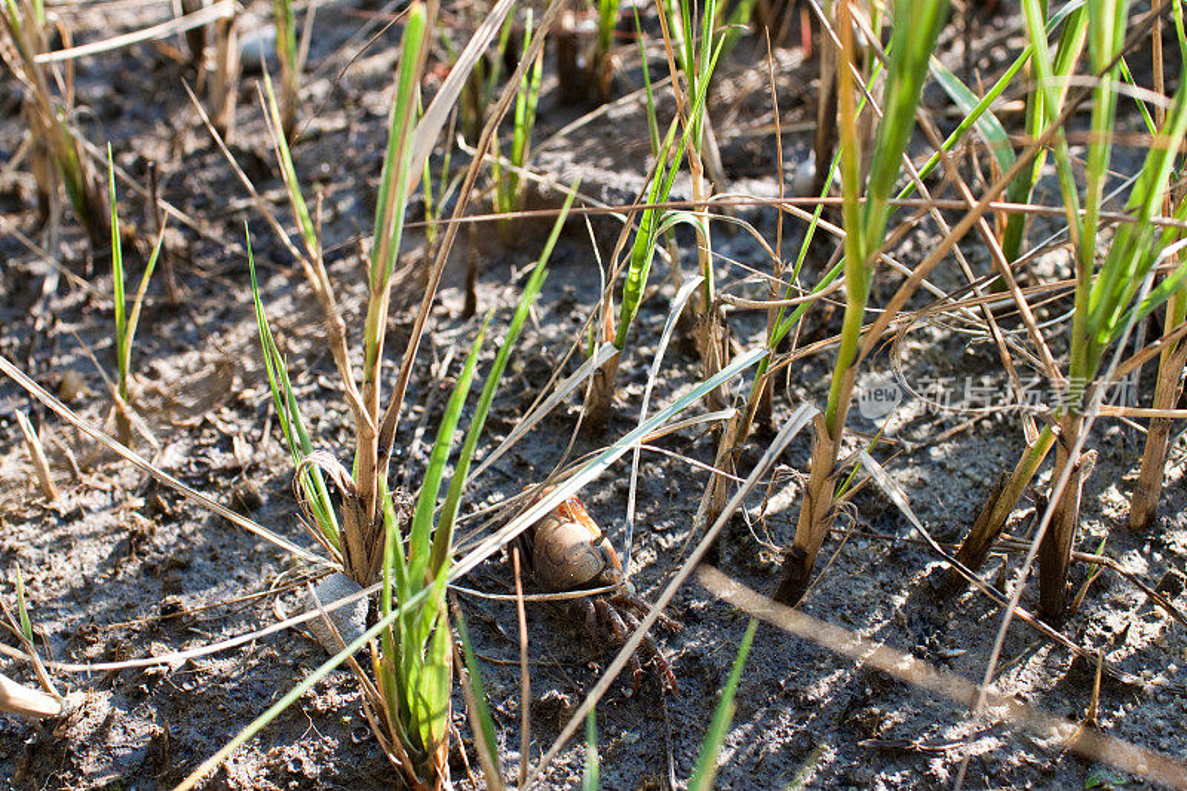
How far from the camera would you say the point at 1156,540 is?
Answer:
Approx. 37.2 cm.
Depth to the crab shell, please.
Answer:
Approx. 35.5 cm.
Estimate depth: the brown stem seen at 810,518.
Answer:
Approx. 33.8 cm.
From this vantage point, how far off is the crab?
Answer:
Approx. 35.4 cm.
